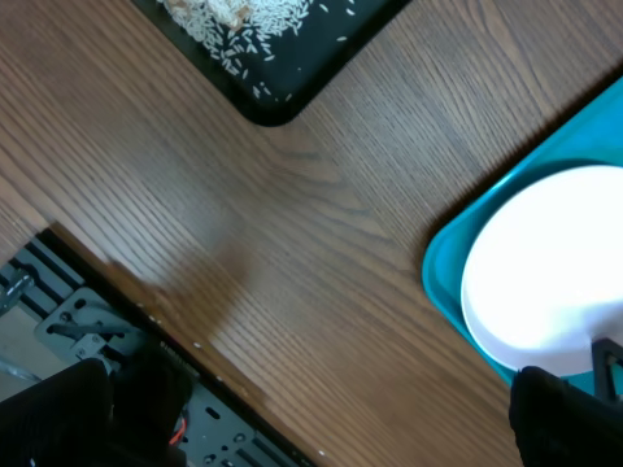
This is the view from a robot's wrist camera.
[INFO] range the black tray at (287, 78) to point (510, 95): 16.7 centimetres
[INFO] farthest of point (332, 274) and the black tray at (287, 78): point (332, 274)
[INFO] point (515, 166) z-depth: 31.8 centimetres
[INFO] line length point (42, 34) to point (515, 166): 35.7 centimetres
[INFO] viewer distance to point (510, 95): 31.3 centimetres
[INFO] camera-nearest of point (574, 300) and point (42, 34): point (42, 34)
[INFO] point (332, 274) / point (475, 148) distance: 15.2 centimetres
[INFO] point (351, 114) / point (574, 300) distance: 25.2 centimetres
